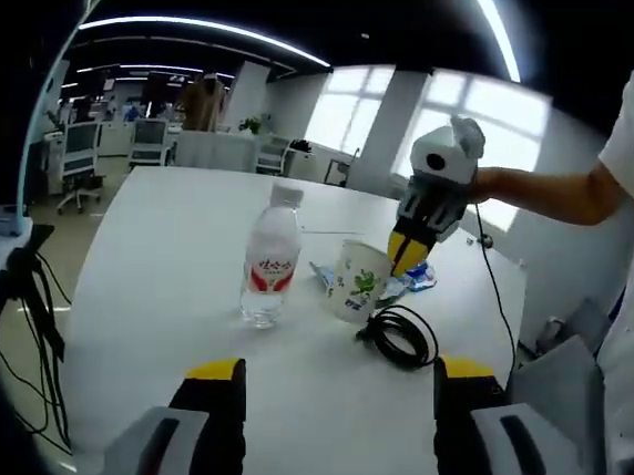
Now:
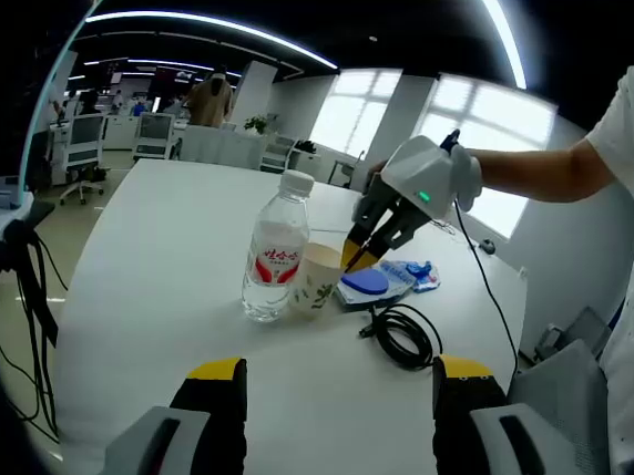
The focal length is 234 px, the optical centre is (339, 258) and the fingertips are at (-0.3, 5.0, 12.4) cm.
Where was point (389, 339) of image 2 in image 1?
[385, 340]
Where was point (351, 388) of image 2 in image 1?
[349, 389]
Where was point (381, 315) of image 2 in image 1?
[378, 316]
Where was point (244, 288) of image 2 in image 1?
[241, 296]
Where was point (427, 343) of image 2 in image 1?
[423, 344]
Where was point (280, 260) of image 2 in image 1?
[275, 270]
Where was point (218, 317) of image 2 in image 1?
[217, 324]
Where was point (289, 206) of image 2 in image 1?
[281, 217]
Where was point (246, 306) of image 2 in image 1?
[244, 313]
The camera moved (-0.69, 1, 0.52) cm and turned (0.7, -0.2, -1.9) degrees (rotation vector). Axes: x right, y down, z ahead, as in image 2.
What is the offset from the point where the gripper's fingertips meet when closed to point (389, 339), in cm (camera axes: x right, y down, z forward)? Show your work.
Match in image 1: (385, 340)
Lens distortion: small
Corrected for the turn = (385, 340) rotated by (-0.7, 0.2, 1.9) degrees = (383, 345)
Disparity in x = 383 - 389 = -6 px, too small to triangulate
Estimated depth ≈ 29.9 cm
Right of the camera ≈ 6.7 cm
Down from the camera ≈ 11.0 cm
Offset = (right, down, depth) - fingertips = (6.7, 11.0, 29.9) - (-0.3, 5.0, 12.4) = (7.0, 6.0, 17.5) cm
Would closing now pinch that exact spot? no
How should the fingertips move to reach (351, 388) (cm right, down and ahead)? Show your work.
Match in image 1: (349, 389)
Lens distortion: too large to triangulate
Estimated depth ≈ 23.0 cm
Right of the camera ≈ 1.3 cm
Down from the camera ≈ 14.4 cm
Offset = (right, down, depth) - fingertips = (1.3, 14.4, 23.0) - (-0.3, 5.0, 12.4) = (1.6, 9.4, 10.6) cm
Would closing now pinch that exact spot? no
